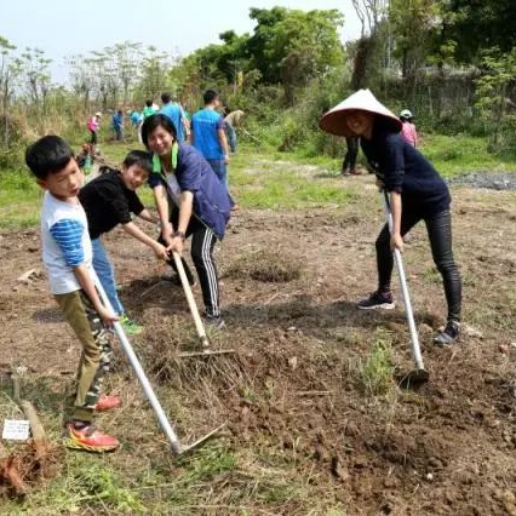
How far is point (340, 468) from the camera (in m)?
2.70
